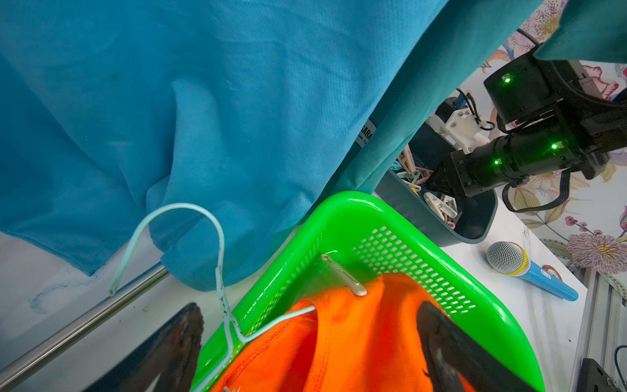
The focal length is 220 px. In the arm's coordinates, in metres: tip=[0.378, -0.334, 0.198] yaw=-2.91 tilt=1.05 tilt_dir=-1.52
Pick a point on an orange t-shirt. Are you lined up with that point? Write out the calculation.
Orange t-shirt: pixel (366, 339)
Spot straight below the gripper: (276, 324)
Error right in the picture ≈ 0.097 m
Error up in the picture ≈ -0.010 m
Picture right, in the arm's axes = (cos(yaw), sin(yaw)) = (cos(-2.91), sin(-2.91)) = (-0.973, -0.230)
Picture up, in the arm's axes = (-sin(yaw), cos(yaw)) = (0.230, -0.973)
Move = error right * picture right + error up * picture up = 0.097 * (-0.973, -0.230) + (-0.010) * (0.230, -0.973) = (-0.097, -0.013) m
New position = tip + move = (0.378, -0.334) + (-0.097, -0.013) = (0.281, -0.347) m
Length of the move = sqrt((-0.097)^2 + (-0.013)^2) = 0.098 m
Lined up (within 0.02 m)? 0.098 >= 0.02, so no
